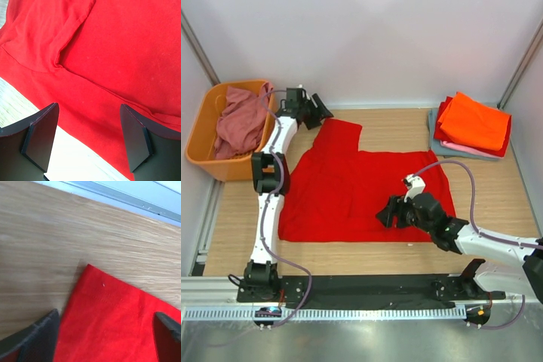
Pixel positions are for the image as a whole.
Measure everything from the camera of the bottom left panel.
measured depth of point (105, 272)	17 centimetres.
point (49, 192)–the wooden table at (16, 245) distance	4 centimetres.
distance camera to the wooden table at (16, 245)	14 centimetres.
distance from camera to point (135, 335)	20 centimetres.
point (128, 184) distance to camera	18 centimetres.
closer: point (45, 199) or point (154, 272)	Point (45, 199).
